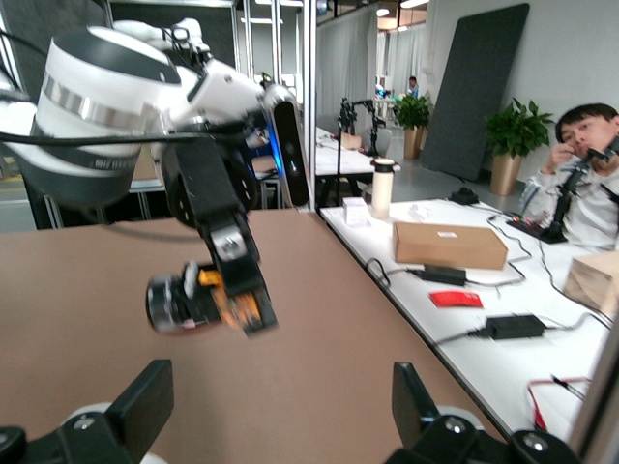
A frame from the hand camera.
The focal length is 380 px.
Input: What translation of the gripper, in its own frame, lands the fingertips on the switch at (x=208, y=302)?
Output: left by 8.1 centimetres; down by 2.2 centimetres; forward by 17.4 centimetres
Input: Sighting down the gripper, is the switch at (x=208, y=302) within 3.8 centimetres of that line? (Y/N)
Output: N
